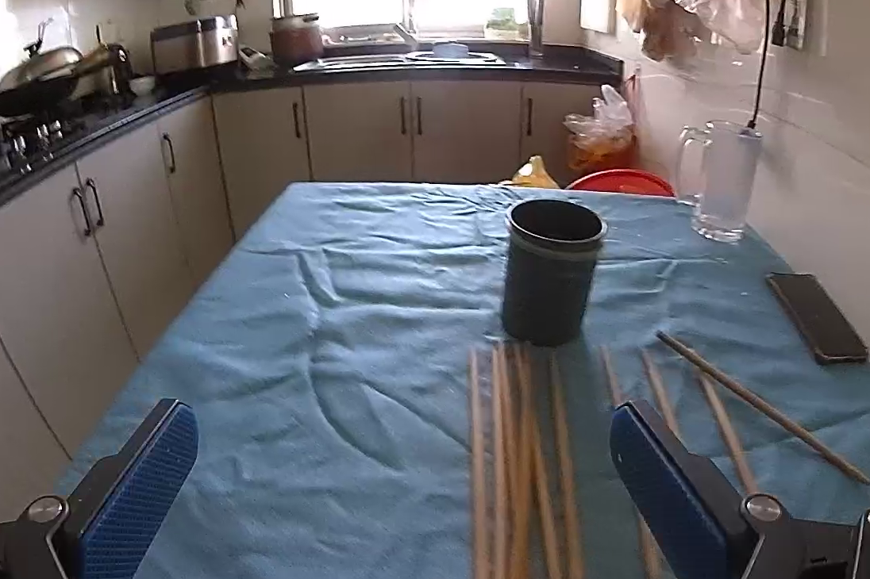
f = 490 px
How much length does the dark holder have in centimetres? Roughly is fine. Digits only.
12

